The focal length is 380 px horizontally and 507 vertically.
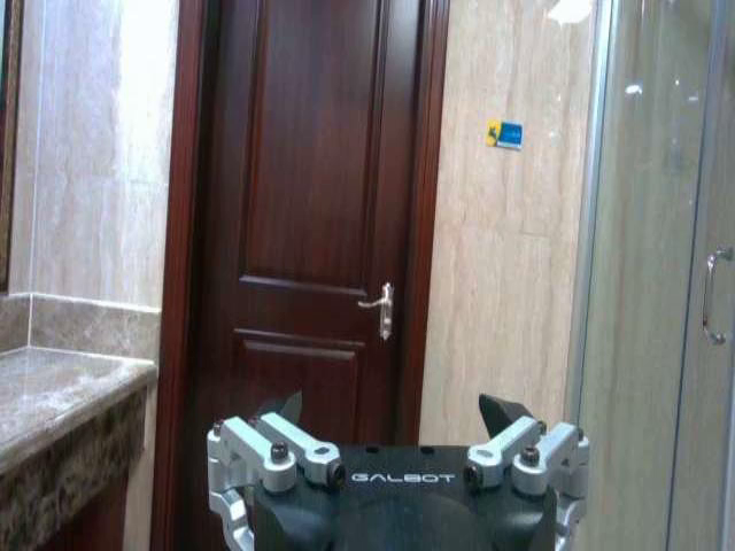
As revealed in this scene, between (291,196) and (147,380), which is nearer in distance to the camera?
(147,380)

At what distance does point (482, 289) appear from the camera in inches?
47.24

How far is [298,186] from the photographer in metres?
1.239

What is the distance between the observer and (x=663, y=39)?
103.9cm

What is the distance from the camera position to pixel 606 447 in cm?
107.9

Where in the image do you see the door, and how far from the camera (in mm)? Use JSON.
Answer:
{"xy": [310, 230], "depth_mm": 1241}

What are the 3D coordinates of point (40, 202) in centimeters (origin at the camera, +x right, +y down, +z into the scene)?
(-95.8, -16.3, 107.0)

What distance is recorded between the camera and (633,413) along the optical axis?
3.261 feet

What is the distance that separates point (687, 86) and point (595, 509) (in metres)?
0.887

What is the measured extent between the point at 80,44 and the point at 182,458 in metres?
0.961

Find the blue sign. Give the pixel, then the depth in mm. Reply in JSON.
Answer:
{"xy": [503, 134], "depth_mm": 1215}

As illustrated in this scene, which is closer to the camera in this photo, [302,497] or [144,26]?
[302,497]

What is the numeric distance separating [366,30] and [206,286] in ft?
2.726

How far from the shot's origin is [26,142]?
1.061 m

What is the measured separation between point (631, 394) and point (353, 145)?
3.241 ft

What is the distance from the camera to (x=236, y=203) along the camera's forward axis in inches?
47.85

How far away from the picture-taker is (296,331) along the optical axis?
1.231 meters

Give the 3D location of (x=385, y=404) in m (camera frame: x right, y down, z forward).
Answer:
(0.038, 0.318, 1.256)

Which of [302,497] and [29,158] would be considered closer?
[302,497]
